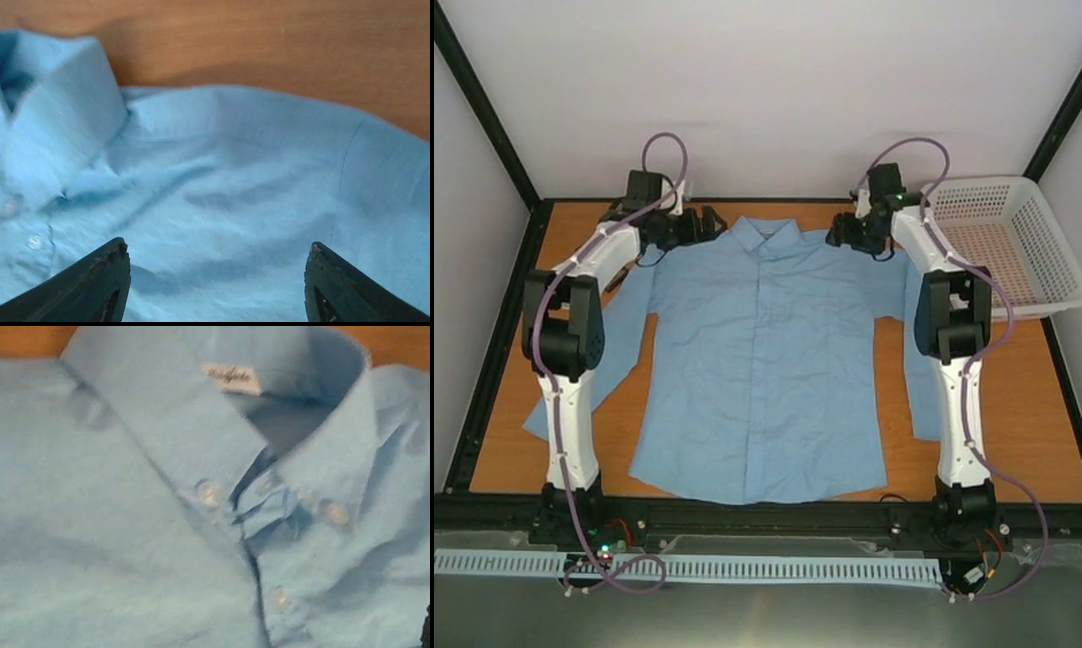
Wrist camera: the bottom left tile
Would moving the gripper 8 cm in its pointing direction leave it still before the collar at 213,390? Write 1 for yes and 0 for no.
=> 1
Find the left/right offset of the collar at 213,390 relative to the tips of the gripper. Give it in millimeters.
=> 13 mm right, more or less.
